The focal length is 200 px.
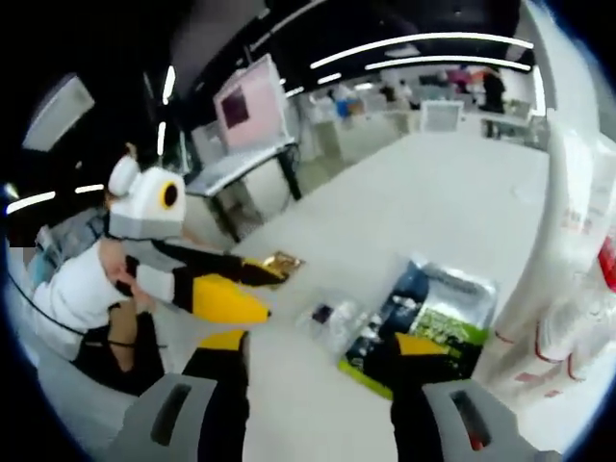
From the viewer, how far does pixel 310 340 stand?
0.19 m

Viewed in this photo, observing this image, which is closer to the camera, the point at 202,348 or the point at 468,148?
the point at 202,348

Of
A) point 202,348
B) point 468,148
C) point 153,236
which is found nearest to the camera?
point 202,348

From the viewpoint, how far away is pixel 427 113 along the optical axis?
1164mm

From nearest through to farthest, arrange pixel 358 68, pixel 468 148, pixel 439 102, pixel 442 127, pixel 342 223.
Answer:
pixel 342 223
pixel 468 148
pixel 439 102
pixel 442 127
pixel 358 68

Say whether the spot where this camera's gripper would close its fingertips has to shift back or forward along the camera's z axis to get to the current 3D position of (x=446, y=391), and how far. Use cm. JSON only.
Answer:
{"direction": "back", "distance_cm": 7.9}

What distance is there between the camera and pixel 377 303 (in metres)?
0.20

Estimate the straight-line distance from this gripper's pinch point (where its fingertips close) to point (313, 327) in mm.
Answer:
85

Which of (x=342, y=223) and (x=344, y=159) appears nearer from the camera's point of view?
(x=342, y=223)

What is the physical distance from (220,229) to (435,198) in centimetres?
166.7

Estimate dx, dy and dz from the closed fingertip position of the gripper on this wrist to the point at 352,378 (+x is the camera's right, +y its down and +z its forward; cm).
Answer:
(1.7, 6.5, 1.9)

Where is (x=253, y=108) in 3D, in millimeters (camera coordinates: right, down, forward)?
(-185, -364, 455)

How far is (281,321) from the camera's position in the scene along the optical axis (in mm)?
219

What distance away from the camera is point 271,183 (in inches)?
66.62

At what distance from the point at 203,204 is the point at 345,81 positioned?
12.852 feet

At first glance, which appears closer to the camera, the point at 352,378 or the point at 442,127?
the point at 352,378

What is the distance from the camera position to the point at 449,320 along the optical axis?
154mm

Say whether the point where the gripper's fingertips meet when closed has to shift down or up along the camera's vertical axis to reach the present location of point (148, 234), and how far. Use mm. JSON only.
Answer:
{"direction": "up", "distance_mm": 61}

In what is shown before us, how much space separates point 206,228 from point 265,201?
555mm

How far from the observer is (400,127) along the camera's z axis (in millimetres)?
2071

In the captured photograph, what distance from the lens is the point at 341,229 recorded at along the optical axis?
13.12 inches

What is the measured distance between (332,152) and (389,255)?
3210mm

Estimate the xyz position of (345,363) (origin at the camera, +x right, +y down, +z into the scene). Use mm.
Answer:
(22, 111, 160)

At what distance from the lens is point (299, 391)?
14.8 cm

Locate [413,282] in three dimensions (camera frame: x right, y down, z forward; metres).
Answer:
(0.102, 0.046, 0.205)

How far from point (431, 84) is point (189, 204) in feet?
14.78

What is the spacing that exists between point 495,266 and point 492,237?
5.9 cm
